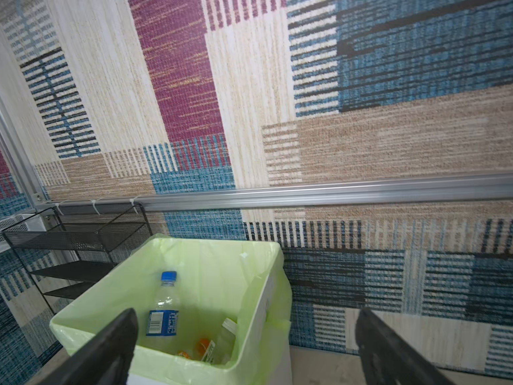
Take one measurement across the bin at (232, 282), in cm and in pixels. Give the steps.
Real size: about 32.7 cm
Edge pixels: (53, 316), (289, 316)
Apparent size = 289 - 53 = 236 px
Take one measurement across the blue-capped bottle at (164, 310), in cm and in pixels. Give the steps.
Real size: about 4.9 cm
Edge pixels: (153, 309), (178, 313)
Apparent size = sqrt((178 - 153)^2 + (313 - 309)^2) = 25 px
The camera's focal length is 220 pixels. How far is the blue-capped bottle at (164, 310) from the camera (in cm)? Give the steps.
Depth = focal length * real size / apparent size = 220 * 4.9 / 25 = 43.1 cm
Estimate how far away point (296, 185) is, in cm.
44.2
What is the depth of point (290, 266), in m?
0.516
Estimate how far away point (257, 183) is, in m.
0.465
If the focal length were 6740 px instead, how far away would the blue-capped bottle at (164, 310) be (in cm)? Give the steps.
Depth = focal length * real size / apparent size = 6740 * 4.9 / 25 = 1321.0 cm
